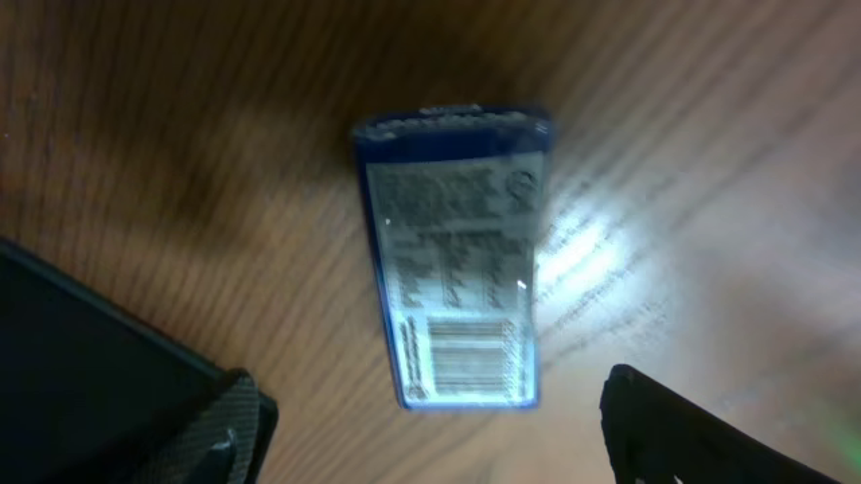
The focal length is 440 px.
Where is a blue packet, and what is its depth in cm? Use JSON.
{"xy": [452, 159], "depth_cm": 8.2}
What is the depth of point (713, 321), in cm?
12.9
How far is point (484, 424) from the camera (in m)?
0.153
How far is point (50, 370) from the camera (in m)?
0.127
